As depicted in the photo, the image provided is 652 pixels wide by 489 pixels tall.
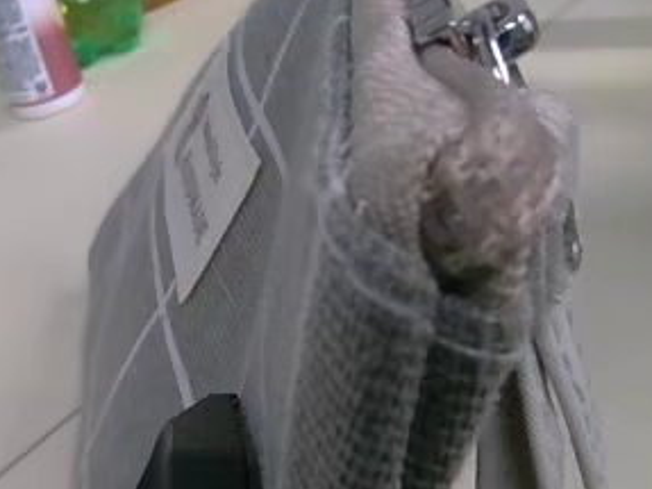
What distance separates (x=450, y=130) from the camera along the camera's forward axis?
0.066 metres

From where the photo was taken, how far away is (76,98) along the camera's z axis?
0.431 metres

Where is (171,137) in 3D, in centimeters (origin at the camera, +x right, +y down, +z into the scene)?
(-2.9, -2.0, 16.6)

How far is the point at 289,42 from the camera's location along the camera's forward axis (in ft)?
0.423

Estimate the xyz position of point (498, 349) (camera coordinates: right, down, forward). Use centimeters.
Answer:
(1.1, 0.7, 6.0)

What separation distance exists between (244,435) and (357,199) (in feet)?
0.082

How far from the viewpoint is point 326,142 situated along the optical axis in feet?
0.232

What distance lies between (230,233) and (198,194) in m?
0.015

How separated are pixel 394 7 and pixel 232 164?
47 mm

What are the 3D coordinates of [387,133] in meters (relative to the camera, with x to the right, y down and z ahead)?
(0.004, -0.008, 0.066)

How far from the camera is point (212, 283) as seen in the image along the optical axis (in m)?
0.128

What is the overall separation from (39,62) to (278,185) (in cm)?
32.7

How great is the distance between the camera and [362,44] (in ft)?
0.283

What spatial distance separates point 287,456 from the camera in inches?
2.42

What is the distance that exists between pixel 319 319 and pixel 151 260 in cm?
9.4

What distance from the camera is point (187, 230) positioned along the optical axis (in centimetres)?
14.0

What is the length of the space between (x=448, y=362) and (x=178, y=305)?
82mm

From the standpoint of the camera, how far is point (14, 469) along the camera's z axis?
20.7 centimetres
